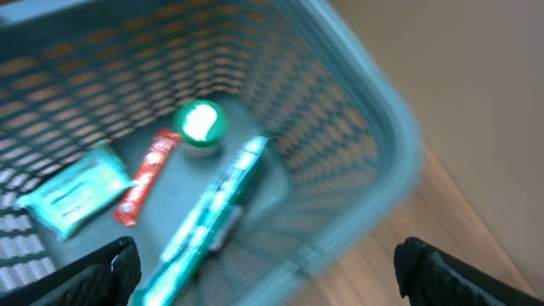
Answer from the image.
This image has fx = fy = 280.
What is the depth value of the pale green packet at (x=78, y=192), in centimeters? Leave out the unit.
37.1

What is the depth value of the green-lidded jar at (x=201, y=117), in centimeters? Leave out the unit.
38.2

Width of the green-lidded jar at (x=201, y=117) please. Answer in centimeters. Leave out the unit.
7.0

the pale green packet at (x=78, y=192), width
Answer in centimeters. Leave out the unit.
7.2

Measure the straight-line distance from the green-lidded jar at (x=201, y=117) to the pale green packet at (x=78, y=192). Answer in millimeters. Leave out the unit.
194

